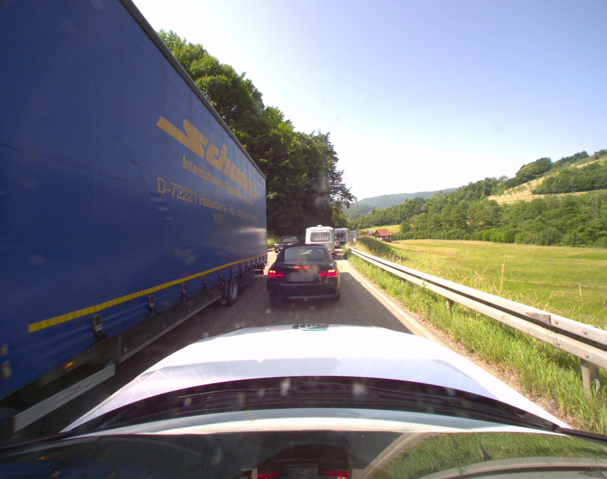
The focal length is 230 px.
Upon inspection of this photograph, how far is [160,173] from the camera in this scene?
2.76 metres

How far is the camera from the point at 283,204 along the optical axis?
121 feet

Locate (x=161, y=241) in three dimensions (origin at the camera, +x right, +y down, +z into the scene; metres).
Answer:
(-1.78, 0.04, 2.75)

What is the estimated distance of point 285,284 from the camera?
15.6 feet

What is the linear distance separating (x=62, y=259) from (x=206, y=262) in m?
2.08

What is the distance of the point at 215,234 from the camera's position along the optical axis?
4.30 m

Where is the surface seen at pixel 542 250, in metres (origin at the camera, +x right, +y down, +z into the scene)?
(60.57, 3.09, 58.46)

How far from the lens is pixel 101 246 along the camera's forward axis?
197 centimetres

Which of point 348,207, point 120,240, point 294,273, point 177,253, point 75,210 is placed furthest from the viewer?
point 348,207

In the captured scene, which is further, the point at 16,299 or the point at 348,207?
the point at 348,207

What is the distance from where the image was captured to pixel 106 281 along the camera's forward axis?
2011 mm

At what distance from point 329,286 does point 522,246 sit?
97.0 meters

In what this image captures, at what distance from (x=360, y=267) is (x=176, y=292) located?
7604mm

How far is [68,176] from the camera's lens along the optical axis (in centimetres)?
176

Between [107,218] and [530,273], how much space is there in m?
48.4

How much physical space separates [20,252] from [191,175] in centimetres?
207

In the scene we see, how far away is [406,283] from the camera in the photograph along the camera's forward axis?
5.63 meters

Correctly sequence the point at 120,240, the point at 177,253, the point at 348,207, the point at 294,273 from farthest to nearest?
the point at 348,207 > the point at 294,273 > the point at 177,253 > the point at 120,240

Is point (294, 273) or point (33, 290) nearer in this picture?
point (33, 290)

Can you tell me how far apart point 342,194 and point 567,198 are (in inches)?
2963

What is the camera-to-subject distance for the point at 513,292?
24750mm

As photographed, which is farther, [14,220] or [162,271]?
[162,271]

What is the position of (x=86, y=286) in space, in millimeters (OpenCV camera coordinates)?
(-1781, 388, 1830)
